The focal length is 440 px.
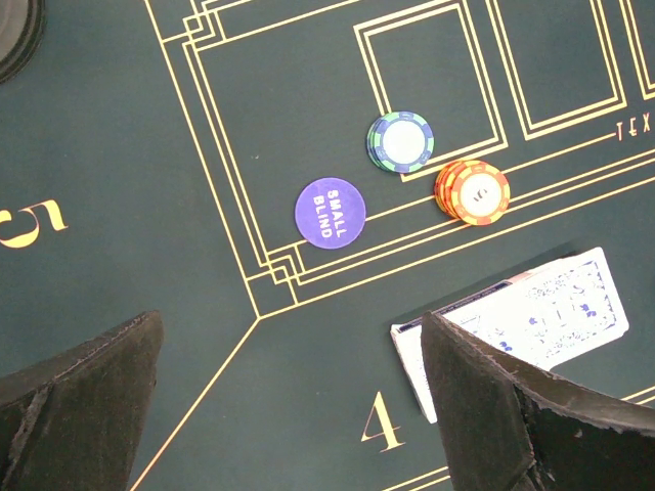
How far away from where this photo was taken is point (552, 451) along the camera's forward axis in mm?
71

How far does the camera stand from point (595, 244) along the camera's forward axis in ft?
1.046

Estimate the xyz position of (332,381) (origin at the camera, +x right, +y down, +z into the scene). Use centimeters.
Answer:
(0.3, 9.4, 30.5)

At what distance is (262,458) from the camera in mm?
303

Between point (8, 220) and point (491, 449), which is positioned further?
point (8, 220)

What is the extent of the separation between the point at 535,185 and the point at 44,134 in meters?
0.329

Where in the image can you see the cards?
[513,312]

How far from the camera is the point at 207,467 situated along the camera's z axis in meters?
0.300

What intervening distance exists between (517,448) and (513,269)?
0.251 metres

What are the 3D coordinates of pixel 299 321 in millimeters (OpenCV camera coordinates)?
(-19, 52, 299)

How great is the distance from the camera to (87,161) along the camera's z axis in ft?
0.907

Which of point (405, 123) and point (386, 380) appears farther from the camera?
point (386, 380)

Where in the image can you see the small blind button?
(330, 214)

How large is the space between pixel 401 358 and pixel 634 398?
18.7 centimetres

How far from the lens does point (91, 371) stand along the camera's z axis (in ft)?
0.317

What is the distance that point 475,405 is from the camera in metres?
0.101

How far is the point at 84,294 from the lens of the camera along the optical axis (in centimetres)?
28.2

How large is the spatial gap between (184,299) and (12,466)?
8.77 inches
